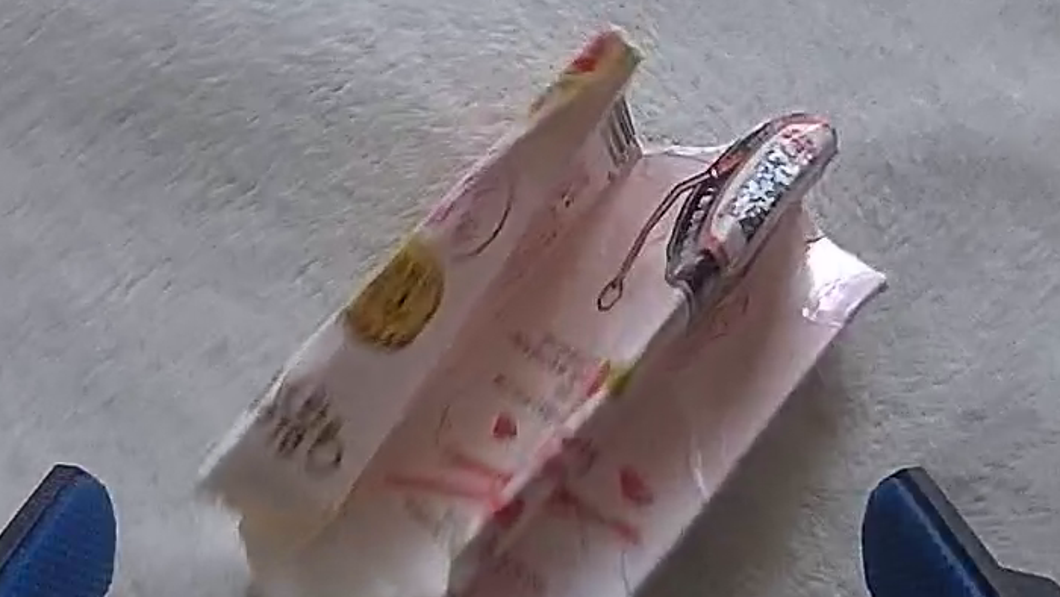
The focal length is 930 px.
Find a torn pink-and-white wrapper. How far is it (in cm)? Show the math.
Pixel: (533, 414)
Edges: (374, 271), (676, 543)
Size in pixels = √((676 − 374)² + (543 − 271)²) = 406 px
True size ≈ 5.3 cm
Depth = focal length × true size / size in pixels = 930 × 5.3 / 406 = 12.1 cm
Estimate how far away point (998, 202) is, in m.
0.158
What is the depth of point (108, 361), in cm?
14.4
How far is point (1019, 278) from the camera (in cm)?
15.3
